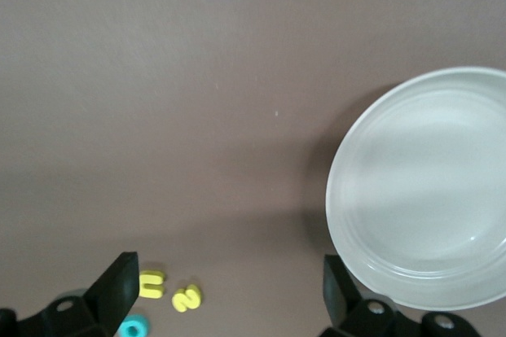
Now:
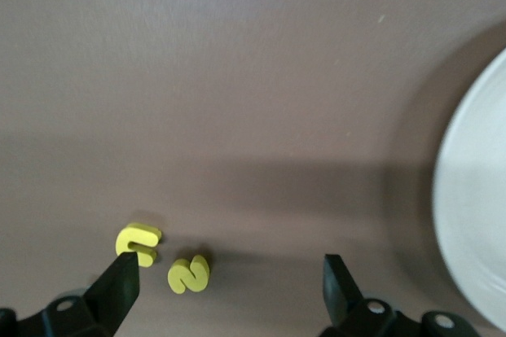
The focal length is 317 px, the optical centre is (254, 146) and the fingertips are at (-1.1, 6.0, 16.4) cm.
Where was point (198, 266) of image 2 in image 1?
[191, 291]
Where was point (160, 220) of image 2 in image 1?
[162, 265]
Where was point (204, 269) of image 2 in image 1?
[195, 292]
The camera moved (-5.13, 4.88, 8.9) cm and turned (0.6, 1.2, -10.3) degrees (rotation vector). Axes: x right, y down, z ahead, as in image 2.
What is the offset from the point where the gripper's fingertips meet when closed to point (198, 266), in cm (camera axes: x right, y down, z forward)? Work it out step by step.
Match in image 1: (191, 291)
Lens distortion: small
Corrected for the turn = (191, 291) rotated by (-0.6, -1.2, 10.3) degrees = (158, 281)
Shift in x = 158 - 198 = -40 px
Pixels from centre = 158 - 254 = -96 px
Depth = (focal length * move right - pixels from centre * move ahead) / shift = (317 * (-5.13) - (-96) * 8.9) / (-40) = (-1626.21 - (-854.4)) / (-40) = -771.81 / (-40) = 19.3 cm
Right of the camera = (x - centre x) * depth / focal length = (198 - 254) * 19.3 / 317 = -3.4 cm
Down from the camera = (y - centre y) * depth / focal length = (266 - 146) * 19.3 / 317 = 7.3 cm
Offset = (right, down, depth) - fingertips = (-3.4, 7.3, 19.3) - (-1.1, 6.0, 16.4) = (-2.3, 1.3, 2.9) cm
Between the fingers? no
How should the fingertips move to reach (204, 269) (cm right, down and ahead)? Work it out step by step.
Match in image 1: (195, 292)
Lens distortion: small
Corrected for the turn = (195, 292) rotated by (-0.6, -1.2, 10.3) degrees = (162, 283)
Shift in x = 162 - 204 = -42 px
Pixels from centre = 162 - 254 = -92 px
Depth = (focal length * move right - pixels from centre * move ahead) / shift = (317 * (-5.13) - (-92) * 8.9) / (-42) = (-1626.21 - (-818.8)) / (-42) = -807.41 / (-42) = 19.2 cm
Right of the camera = (x - centre x) * depth / focal length = (204 - 254) * 19.2 / 317 = -3.0 cm
Down from the camera = (y - centre y) * depth / focal length = (269 - 146) * 19.2 / 317 = 7.4 cm
Offset = (right, down, depth) - fingertips = (-3.0, 7.4, 19.2) - (-1.1, 6.0, 16.4) = (-1.9, 1.4, 2.8) cm
Between the fingers? no
